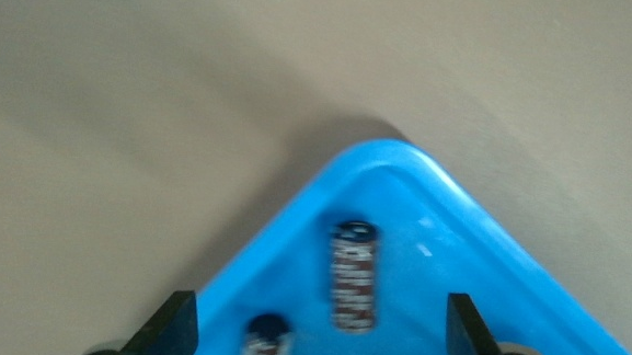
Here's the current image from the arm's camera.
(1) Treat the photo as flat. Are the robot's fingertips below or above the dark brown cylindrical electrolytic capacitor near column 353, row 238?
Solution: Below
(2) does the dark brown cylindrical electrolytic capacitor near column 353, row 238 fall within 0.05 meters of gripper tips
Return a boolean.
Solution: False
